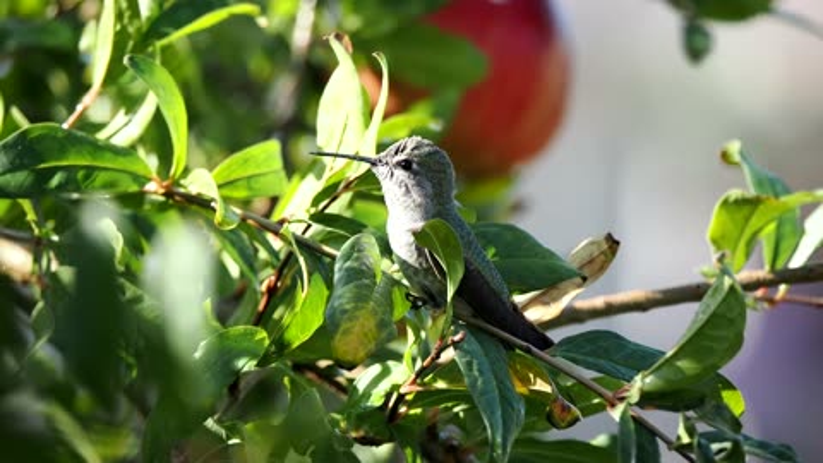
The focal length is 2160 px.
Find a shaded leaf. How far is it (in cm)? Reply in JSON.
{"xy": [359, 302], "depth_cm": 59.4}
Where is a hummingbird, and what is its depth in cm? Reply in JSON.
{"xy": [426, 203], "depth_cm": 72.3}
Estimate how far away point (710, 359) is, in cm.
61.0
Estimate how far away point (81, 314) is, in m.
0.415
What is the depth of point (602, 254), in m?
0.689
